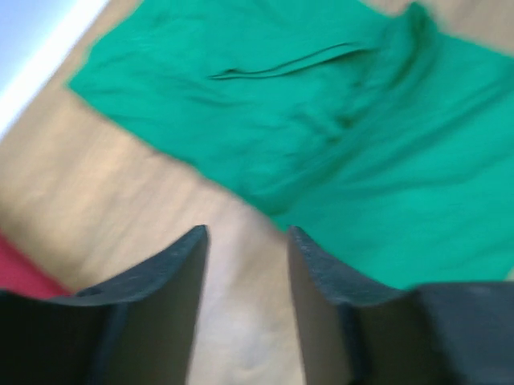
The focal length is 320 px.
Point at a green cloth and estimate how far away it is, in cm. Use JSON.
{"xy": [359, 123], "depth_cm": 26.0}
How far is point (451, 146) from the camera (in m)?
0.247
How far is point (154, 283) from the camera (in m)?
0.082
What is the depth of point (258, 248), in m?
0.257
